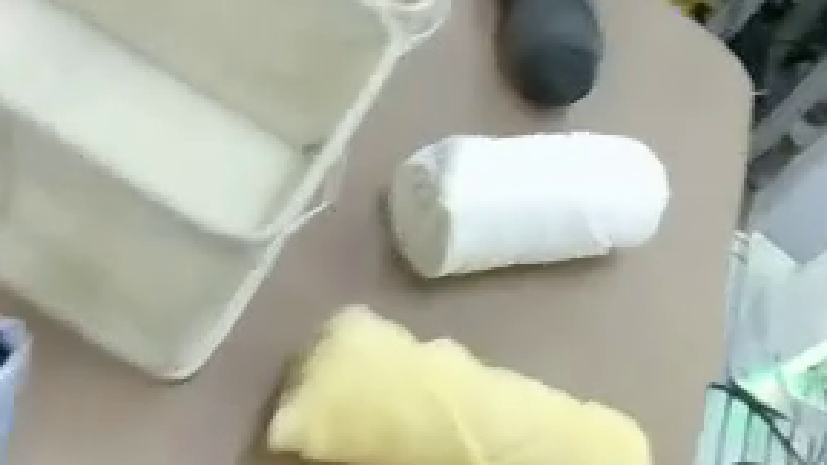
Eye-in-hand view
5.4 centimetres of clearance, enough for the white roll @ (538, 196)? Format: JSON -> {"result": false}
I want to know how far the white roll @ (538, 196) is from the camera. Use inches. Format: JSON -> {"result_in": 26.2}
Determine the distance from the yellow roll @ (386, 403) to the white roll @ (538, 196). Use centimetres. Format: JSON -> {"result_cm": 21.3}
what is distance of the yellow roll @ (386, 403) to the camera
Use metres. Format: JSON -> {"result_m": 0.542}
